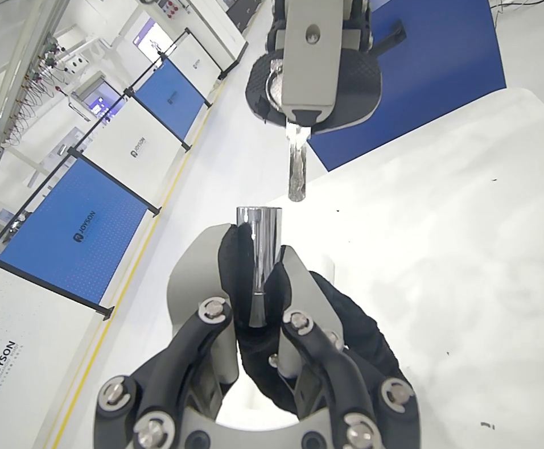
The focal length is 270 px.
Q1. Which is nearer in depth, the point at (402, 213) or the lock @ (259, 225)?
A1. the lock @ (259, 225)

Q2. How far is the point at (514, 28) from me, looking through this camera in feet? Roughly is fine. Spell it out.
A2. five feet

Q3. camera to the point at (127, 131) distance pls
Measure in feet. Roughly is fine. Spell it out.
A3. twelve feet

Q4. i need the depth for the point at (50, 283)
Measure in feet. Roughly is fine. Spell it out.
A4. eight feet

Q5. Range to the point at (239, 201) in feet? Roughly is fine. Spell it out.
A5. seven feet

Q6. Tell me the distance from the viewpoint to the point at (110, 72). Measure in feet. Roughly is fine. Spell it out.
A6. sixteen feet

Q7. Tell me the distance between the camera and the point at (184, 189). Measure in feet. Roughly is fine. Spell it out.
A7. eleven feet

